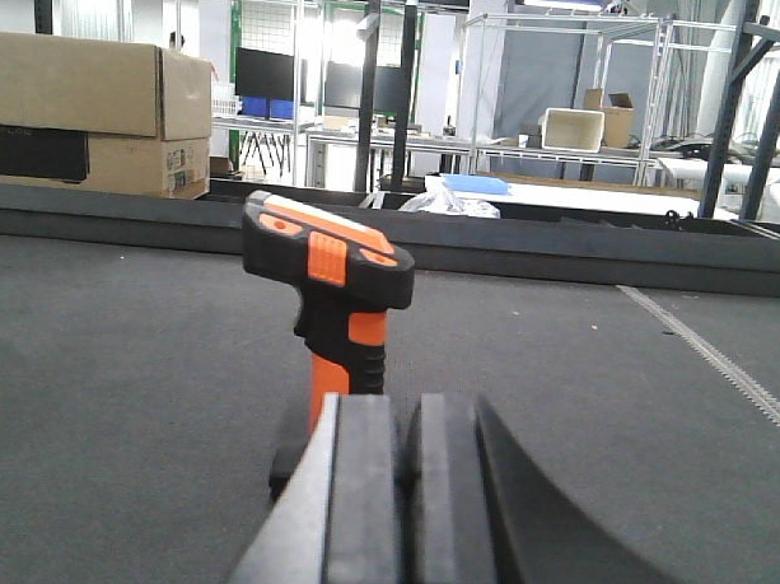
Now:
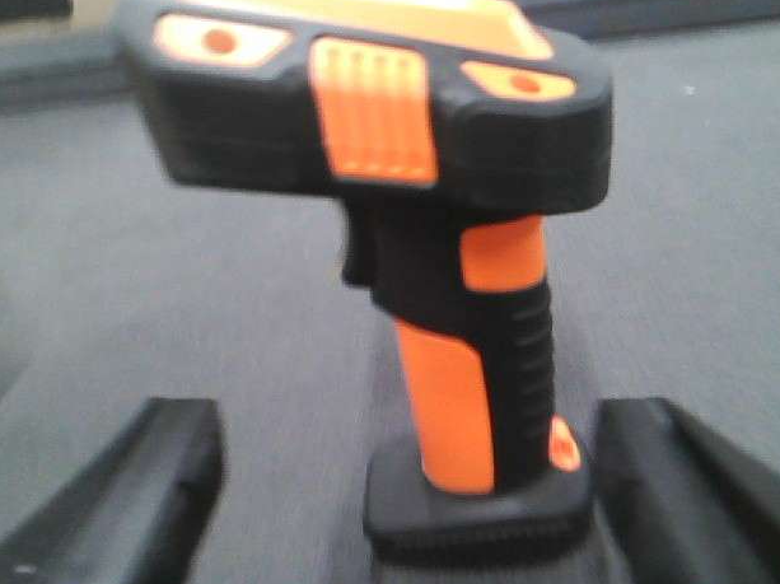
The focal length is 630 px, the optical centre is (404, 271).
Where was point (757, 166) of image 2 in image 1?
[538, 359]
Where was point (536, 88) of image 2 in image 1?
[383, 261]
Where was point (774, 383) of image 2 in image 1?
hidden
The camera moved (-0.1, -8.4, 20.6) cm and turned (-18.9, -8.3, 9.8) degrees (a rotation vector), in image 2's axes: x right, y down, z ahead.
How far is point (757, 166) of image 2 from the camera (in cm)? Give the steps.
Same point in image 1: (538, 359)
Lens distortion: small
With the camera's turn undone = (538, 359) rotated by (18.9, 8.3, -9.8) degrees = (636, 115)
Disparity in x = 636 - 757 = -121 px
Pixels from centre = 636 - 404 = 232 px
Depth = (focal length × move right - pixels from centre × move ahead) / disparity = (630 × (-0.1) - 232 × 20.6) / (-121) = (-63 - 4779.2) / (-121) = -4842.2 / (-121) = 40.0 cm
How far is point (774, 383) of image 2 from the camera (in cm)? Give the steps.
Same point in image 1: hidden, so can't triangulate
Depth by eye ≈ 25.9 cm
